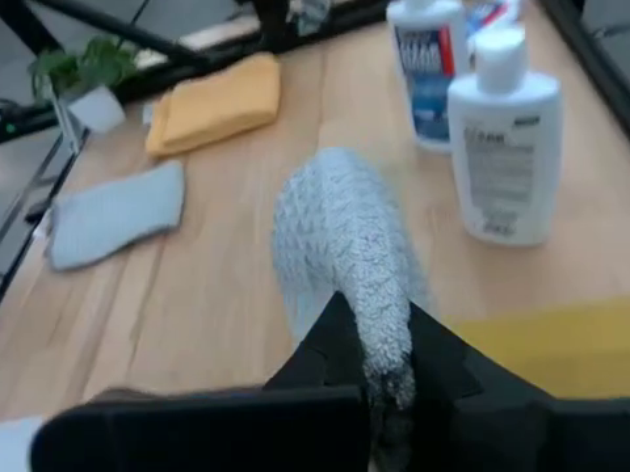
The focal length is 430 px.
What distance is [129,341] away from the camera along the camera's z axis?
438 mm

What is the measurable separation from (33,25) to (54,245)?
373mm

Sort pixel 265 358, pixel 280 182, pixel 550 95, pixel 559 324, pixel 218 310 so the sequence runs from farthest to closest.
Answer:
pixel 280 182 > pixel 218 310 > pixel 265 358 > pixel 559 324 > pixel 550 95

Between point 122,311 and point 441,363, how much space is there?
46.4 centimetres

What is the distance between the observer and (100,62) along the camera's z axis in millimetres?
673

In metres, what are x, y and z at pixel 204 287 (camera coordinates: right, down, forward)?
(-0.114, 0.054, 0.447)

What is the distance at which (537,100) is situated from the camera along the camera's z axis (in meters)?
0.240

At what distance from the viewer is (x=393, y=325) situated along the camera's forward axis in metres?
0.084

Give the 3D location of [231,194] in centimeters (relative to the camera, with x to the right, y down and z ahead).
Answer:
(-10.0, -5.0, 52.1)

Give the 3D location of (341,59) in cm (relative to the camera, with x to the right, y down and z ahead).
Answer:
(4.0, -25.7, 62.1)

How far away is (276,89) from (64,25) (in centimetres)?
37.8

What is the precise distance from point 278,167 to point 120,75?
35.4 cm

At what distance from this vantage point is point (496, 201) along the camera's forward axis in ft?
1.048

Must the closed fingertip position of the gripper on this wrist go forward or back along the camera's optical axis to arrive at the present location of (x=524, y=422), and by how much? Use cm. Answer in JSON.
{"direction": "back", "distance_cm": 6.8}

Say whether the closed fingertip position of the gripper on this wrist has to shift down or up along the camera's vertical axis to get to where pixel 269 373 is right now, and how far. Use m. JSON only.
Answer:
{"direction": "down", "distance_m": 0.097}

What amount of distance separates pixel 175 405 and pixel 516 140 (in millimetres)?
281

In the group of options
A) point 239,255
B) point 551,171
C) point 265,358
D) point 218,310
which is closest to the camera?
point 551,171

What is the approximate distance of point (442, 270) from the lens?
36.2 cm

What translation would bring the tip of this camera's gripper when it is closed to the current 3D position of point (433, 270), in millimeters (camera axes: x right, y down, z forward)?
(87, 11, 257)

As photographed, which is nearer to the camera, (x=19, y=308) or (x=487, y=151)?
(x=487, y=151)

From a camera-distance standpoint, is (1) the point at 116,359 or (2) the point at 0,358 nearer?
(1) the point at 116,359

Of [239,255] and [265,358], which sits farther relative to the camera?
[239,255]

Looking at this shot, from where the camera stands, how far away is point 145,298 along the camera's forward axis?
0.467 m

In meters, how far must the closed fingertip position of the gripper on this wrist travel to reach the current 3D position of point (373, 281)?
0.019

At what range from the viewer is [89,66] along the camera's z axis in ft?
2.209

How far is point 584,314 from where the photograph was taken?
0.250 meters

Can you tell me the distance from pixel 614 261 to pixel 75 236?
579mm
